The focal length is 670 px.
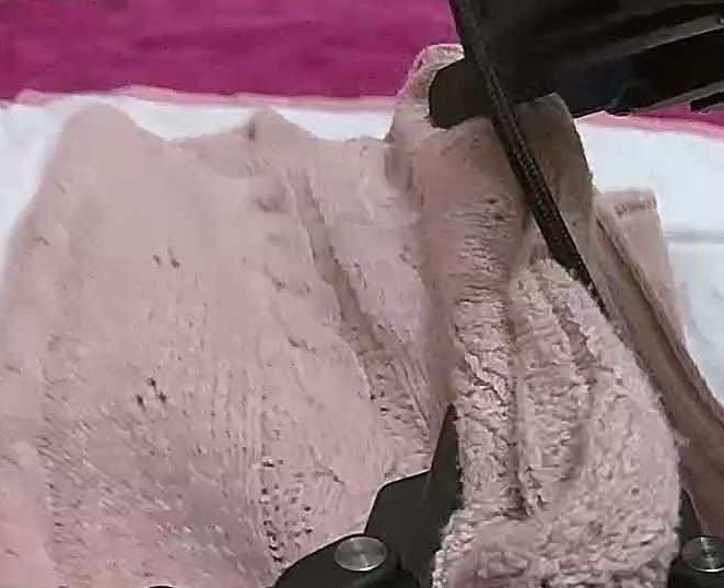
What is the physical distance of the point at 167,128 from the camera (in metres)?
0.320

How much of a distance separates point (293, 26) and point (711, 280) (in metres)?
0.290

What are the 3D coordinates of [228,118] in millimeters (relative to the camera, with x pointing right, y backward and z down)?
(-70, -328, -86)

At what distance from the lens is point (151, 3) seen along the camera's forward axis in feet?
1.425

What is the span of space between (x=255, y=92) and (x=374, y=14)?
4.61 inches

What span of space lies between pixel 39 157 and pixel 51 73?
0.103 m

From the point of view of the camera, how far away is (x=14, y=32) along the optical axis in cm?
40.6

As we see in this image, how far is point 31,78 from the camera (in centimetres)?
36.5

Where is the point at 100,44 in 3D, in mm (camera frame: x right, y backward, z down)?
(-178, -394, -154)

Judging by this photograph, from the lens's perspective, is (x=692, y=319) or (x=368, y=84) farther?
(x=368, y=84)

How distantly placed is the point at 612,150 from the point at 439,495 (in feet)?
0.905

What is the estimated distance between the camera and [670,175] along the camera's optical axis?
310 mm

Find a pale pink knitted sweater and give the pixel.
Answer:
(185,350)

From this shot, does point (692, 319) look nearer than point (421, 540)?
No

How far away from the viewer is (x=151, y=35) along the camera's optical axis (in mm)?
400

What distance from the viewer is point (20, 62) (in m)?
0.378

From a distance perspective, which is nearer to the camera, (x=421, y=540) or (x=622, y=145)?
(x=421, y=540)

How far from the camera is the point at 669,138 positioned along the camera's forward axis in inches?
13.11
